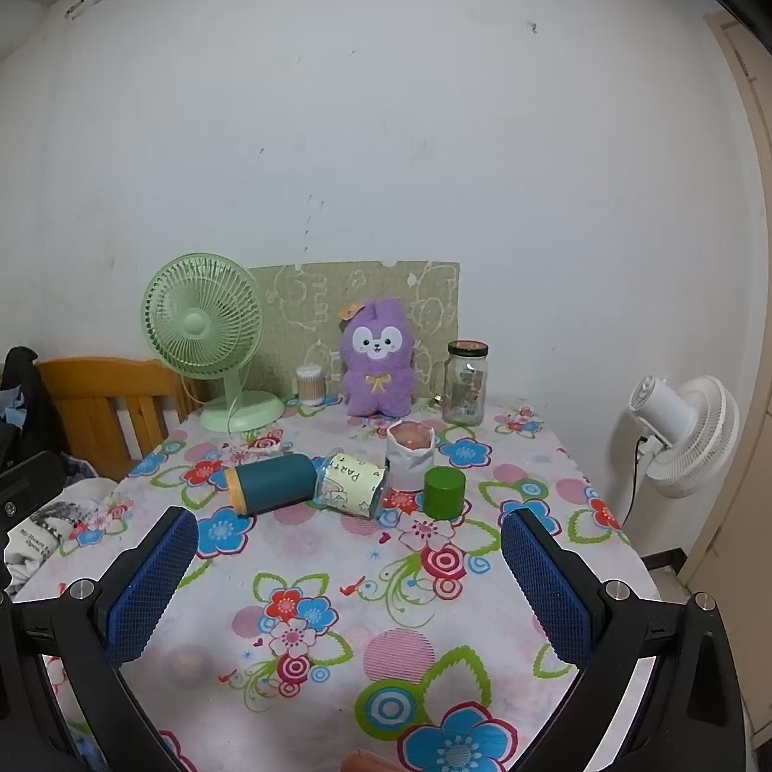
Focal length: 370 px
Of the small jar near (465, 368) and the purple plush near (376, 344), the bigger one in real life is the purple plush.
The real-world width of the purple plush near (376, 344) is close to 12.6 cm.
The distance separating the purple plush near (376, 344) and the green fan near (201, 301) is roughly 31.7 cm.
